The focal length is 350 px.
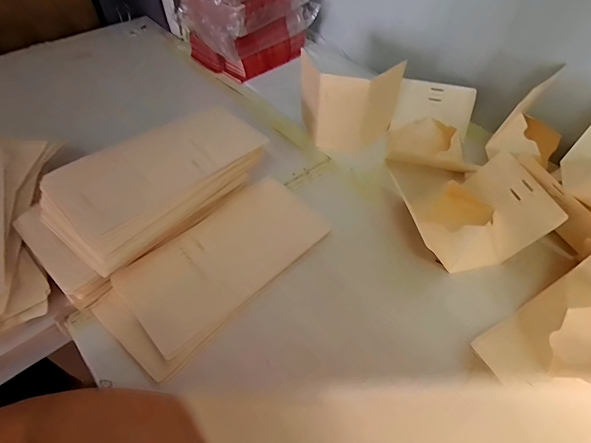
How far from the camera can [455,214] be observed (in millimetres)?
473

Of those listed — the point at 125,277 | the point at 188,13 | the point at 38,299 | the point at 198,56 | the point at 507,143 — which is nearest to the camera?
the point at 38,299

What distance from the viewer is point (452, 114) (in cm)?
59.3

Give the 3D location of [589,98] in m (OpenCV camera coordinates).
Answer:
(0.419, -0.175, 0.496)

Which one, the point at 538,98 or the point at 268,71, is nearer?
the point at 538,98

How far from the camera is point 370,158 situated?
57.8 centimetres

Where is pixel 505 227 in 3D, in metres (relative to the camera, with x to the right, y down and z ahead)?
(0.269, 0.008, 0.447)

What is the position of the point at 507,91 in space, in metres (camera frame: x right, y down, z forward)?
(0.336, -0.206, 0.551)

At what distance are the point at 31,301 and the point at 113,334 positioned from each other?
88 mm

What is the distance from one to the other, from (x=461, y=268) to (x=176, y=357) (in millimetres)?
352

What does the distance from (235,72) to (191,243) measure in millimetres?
449

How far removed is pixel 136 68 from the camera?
913 mm

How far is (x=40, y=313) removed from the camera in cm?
37.8

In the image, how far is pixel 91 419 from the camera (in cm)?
28.2

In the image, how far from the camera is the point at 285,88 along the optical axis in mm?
752

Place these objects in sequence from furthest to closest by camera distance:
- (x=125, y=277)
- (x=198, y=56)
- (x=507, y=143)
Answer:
(x=198, y=56) > (x=507, y=143) > (x=125, y=277)

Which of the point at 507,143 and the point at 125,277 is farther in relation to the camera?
the point at 507,143

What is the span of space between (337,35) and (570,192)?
615mm

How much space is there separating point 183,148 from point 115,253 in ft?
0.526

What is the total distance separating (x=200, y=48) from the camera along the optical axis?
77.5 cm

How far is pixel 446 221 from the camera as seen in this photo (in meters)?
0.463

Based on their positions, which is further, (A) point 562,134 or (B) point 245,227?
(A) point 562,134
